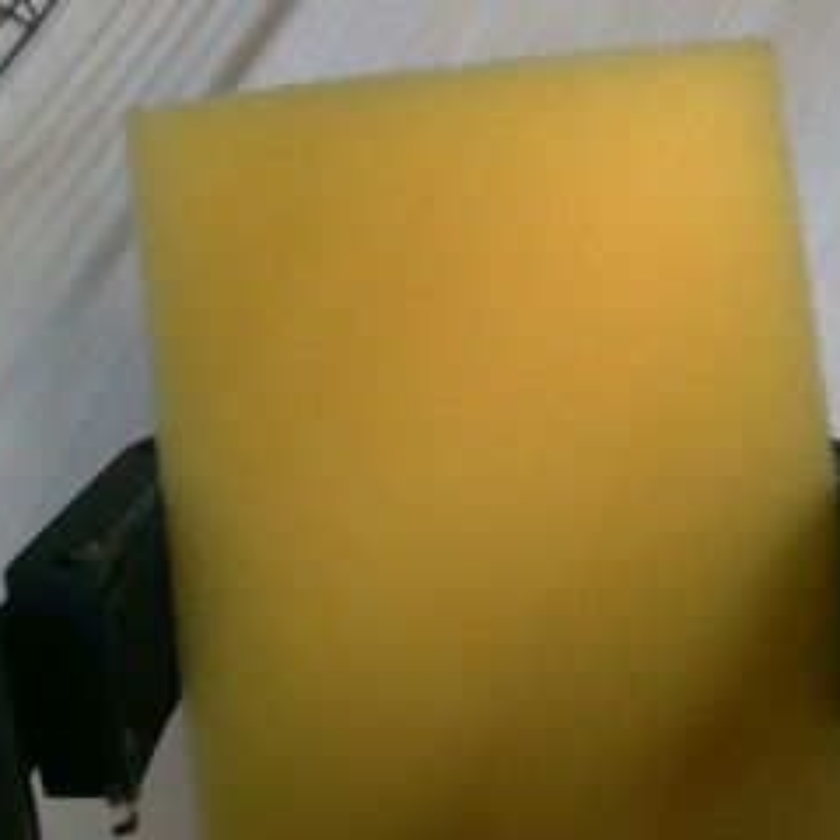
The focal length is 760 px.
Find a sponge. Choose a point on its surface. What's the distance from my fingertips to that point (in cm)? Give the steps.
Where the fingertips would meet: pixel (485, 470), depth ≈ 11.4 cm
Sponge: pixel (484, 456), depth ≈ 7.2 cm
Forward = object depth − fingertip depth = 7.2 − 11.4 = -4.2 cm
Right of the fingertips ≈ -0.4 cm
Down from the fingertips ≈ -0.4 cm
Straight-line distance = √(forward² + right² + down²) = √((-4.2)² + (-0.4)² + (-0.4)²) = 4.2 cm
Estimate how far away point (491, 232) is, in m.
0.07
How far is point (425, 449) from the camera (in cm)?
7.2
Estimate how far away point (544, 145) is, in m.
0.07
